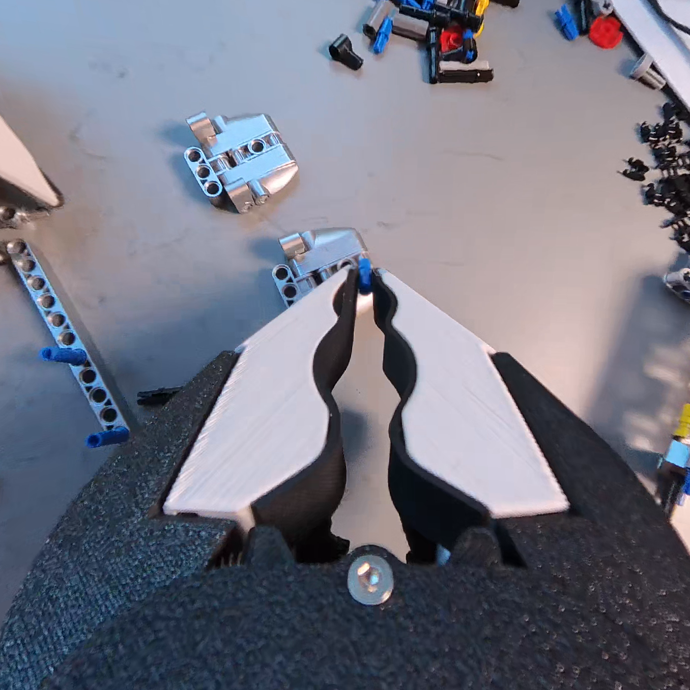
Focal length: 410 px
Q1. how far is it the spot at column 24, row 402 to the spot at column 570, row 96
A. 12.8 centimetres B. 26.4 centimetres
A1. B. 26.4 centimetres

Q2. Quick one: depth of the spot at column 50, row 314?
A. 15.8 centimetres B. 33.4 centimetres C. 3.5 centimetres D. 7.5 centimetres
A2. A. 15.8 centimetres

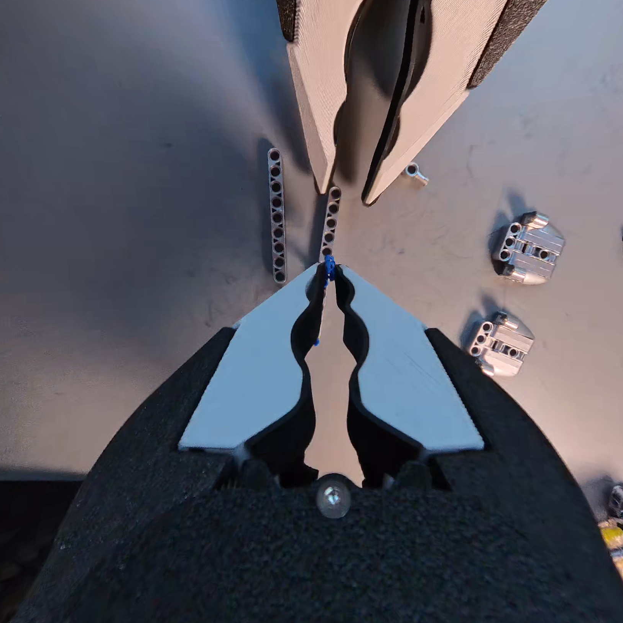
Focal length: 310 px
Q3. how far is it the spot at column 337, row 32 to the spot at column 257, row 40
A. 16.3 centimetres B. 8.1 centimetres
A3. B. 8.1 centimetres

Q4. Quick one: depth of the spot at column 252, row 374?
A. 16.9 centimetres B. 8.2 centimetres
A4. B. 8.2 centimetres

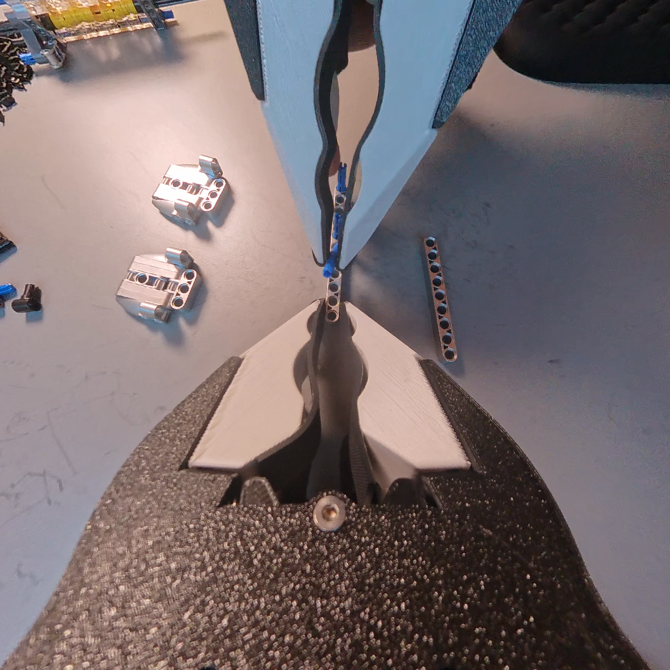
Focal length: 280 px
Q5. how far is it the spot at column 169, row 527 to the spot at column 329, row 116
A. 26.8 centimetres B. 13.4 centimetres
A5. B. 13.4 centimetres

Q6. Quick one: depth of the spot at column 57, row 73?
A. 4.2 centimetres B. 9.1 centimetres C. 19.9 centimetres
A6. C. 19.9 centimetres

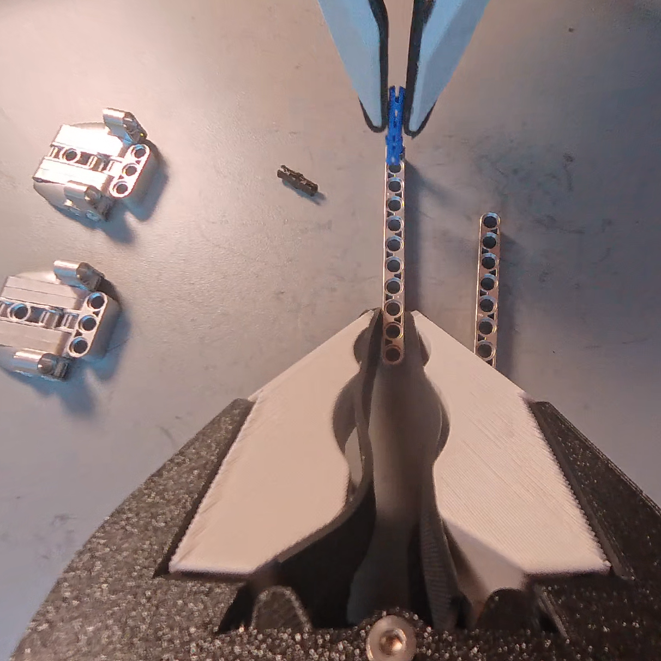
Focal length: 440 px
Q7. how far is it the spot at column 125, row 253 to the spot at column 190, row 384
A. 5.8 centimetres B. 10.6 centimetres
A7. A. 5.8 centimetres

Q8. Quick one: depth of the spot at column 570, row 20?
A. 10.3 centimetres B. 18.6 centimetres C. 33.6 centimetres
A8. B. 18.6 centimetres

